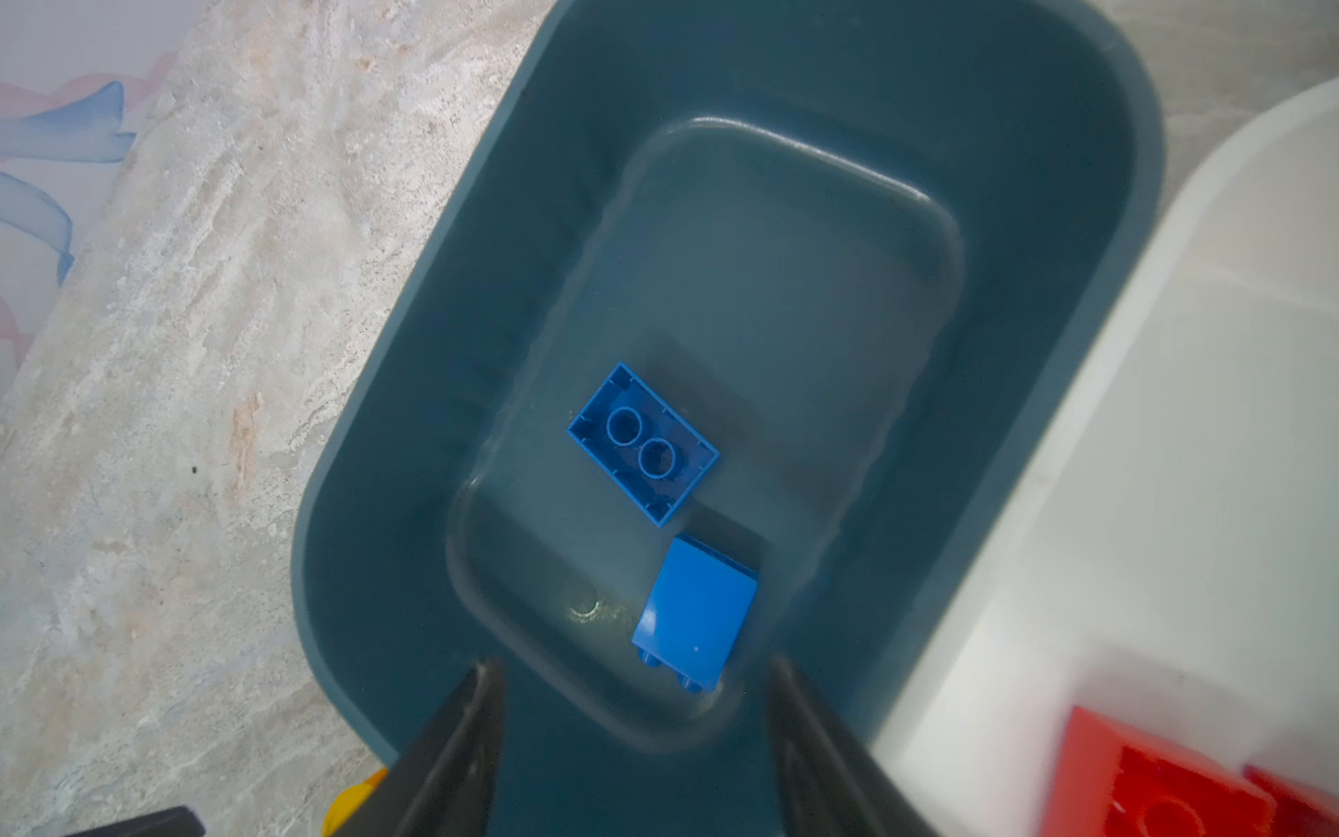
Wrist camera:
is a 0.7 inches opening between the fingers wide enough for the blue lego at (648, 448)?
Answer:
No.
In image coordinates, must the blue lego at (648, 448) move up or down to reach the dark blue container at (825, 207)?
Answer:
Up.
